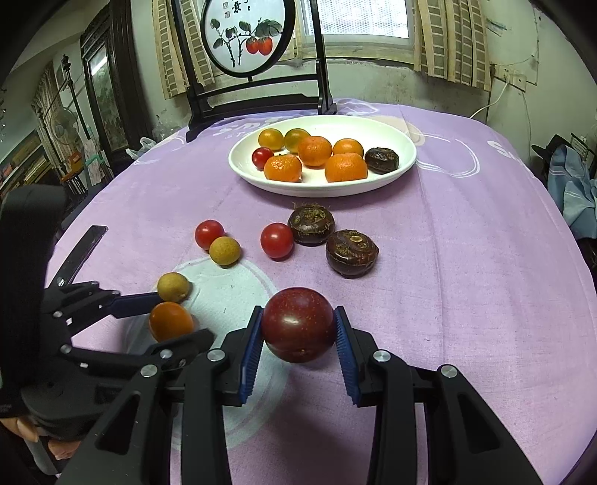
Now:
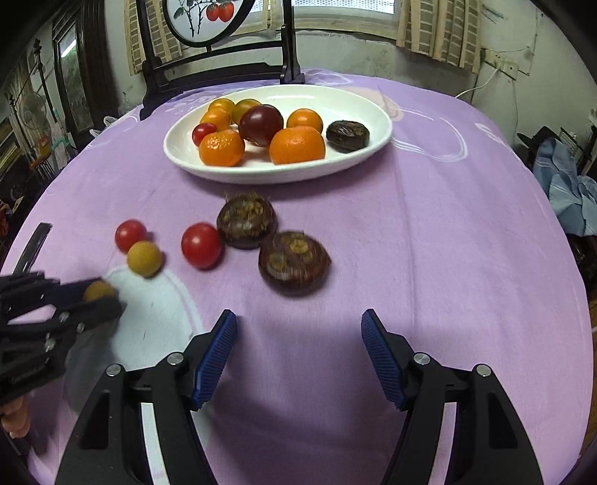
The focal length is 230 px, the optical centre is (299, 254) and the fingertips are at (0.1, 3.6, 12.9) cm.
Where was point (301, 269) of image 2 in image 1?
[359, 254]
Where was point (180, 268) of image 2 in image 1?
[257, 258]
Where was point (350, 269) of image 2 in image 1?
[392, 258]
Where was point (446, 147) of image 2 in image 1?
[461, 165]
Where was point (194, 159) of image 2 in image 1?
[256, 177]
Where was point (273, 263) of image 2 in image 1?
[339, 250]
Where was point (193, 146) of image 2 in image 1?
[253, 165]
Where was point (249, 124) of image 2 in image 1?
[306, 150]
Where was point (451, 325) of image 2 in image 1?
[470, 297]
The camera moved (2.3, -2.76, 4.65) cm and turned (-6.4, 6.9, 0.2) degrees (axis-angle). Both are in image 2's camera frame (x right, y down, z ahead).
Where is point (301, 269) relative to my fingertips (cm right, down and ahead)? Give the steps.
In image 1: (359, 254)
Lens distortion: small
Corrected for the turn = (359, 254) rotated by (6.4, -6.9, -0.2) degrees = (330, 228)
Shift in y = 228 - 269 = -41 px
Pixels from centre = 228 - 254 = -26 px
Depth = (focal length * move down - pixels from centre * move ahead) / shift = (230 * (-2.76) - (-26) * 4.65) / (-41) = (-634.8 - (-120.9)) / (-41) = -513.9 / (-41) = 12.5 cm
Right of the camera = (x - centre x) * depth / focal length = (301 - 299) * 12.5 / 230 = 0.1 cm
Down from the camera = (y - centre y) * depth / focal length = (269 - 254) * 12.5 / 230 = 0.8 cm
From the fingertips = (right, down, depth) - fingertips = (0.1, 0.8, 12.5) - (0.1, 3.6, 12.9) = (0.0, -2.8, -0.4) cm
If I closed now, would that point be between the fingertips? no
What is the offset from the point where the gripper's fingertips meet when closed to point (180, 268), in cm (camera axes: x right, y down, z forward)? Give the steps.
In image 1: (257, 258)
Lens distortion: too large to triangulate
Depth by eye ≈ 14.7 cm
Right of the camera ≈ -8.4 cm
Down from the camera ≈ 1.0 cm
From the fingertips = (right, down, depth) - fingertips = (-8.4, 1.0, 14.7) - (0.1, 3.6, 12.9) = (-8.5, -2.6, 1.8) cm
If I closed now, would that point be between the fingertips? no
